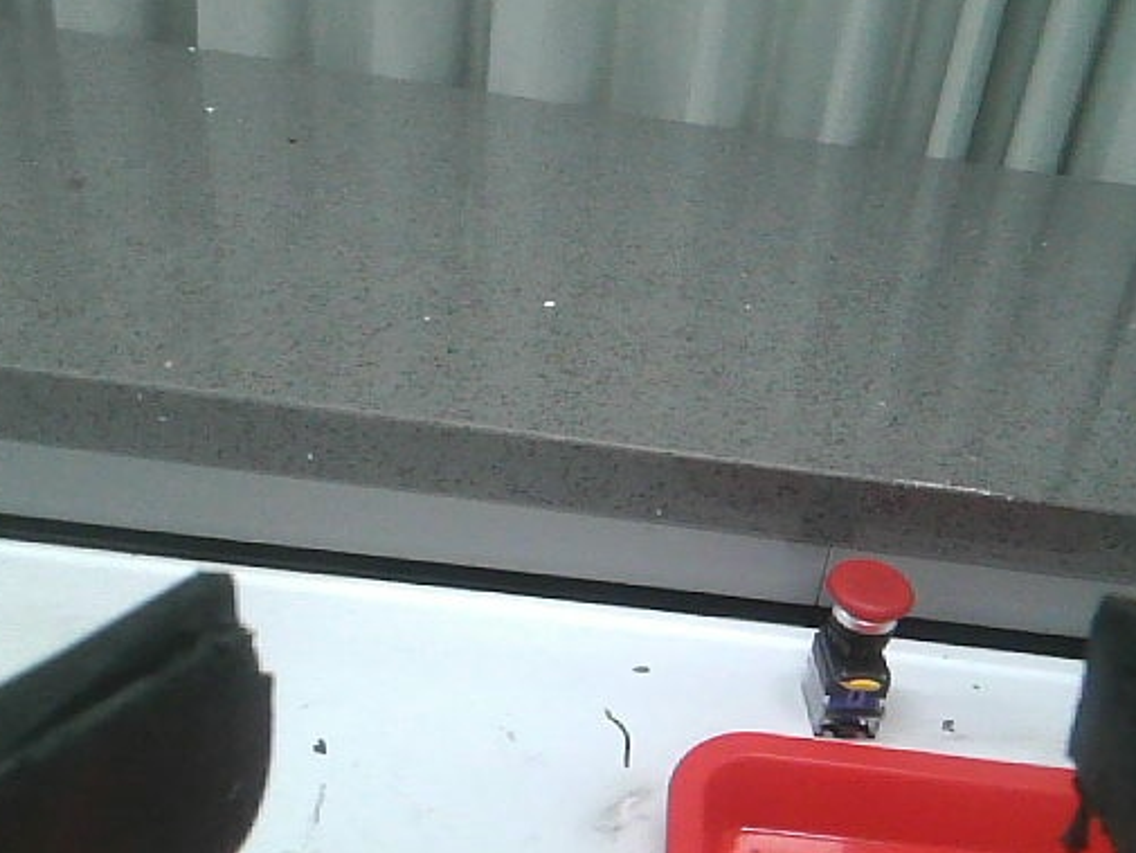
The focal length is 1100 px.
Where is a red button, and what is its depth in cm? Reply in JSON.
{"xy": [873, 590], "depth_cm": 48.4}
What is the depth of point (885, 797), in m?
0.449
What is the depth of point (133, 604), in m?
0.528
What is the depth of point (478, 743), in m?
0.474
